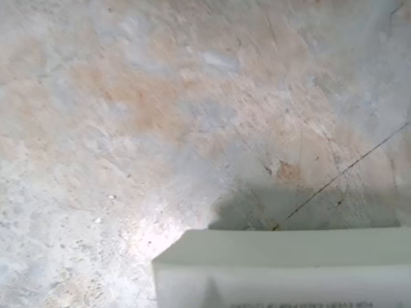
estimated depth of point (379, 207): 9.3 cm
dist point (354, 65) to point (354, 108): 1.3 cm
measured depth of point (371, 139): 9.3 cm
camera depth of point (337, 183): 9.7 cm
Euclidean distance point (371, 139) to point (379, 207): 2.2 cm
